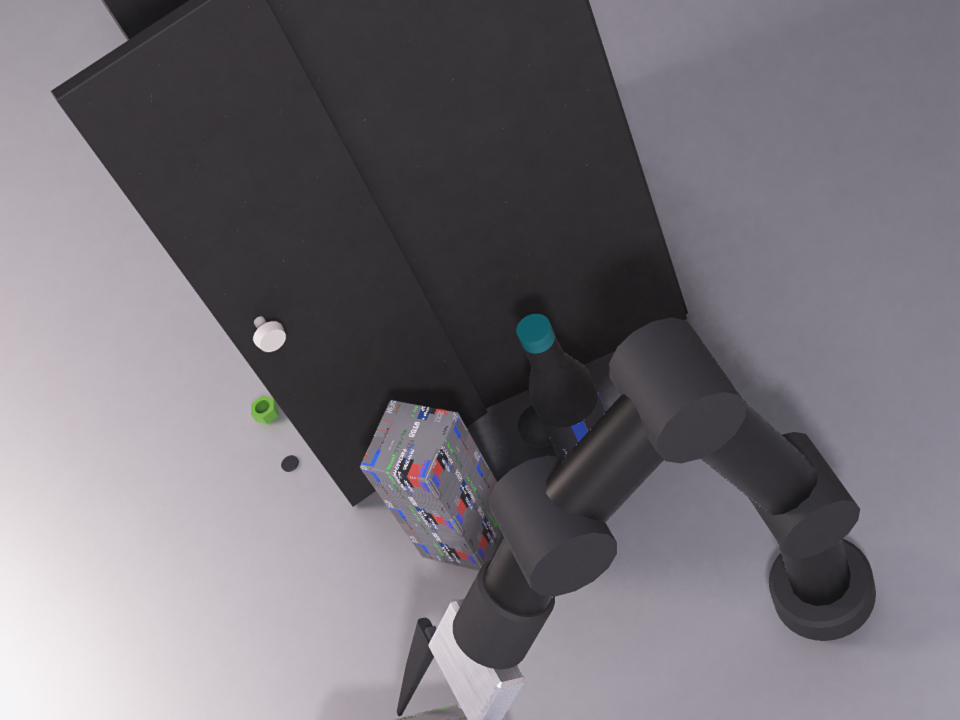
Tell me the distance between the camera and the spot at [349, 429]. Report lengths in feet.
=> 5.0 ft
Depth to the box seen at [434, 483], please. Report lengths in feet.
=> 4.5 ft
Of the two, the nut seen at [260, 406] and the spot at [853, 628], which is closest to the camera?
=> the spot at [853, 628]
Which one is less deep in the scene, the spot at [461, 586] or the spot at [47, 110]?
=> the spot at [461, 586]
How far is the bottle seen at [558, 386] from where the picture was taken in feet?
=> 4.6 ft
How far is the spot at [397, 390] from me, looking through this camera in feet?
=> 5.0 ft
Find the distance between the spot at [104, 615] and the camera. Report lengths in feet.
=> 5.3 ft
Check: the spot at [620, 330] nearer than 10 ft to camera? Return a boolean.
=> true
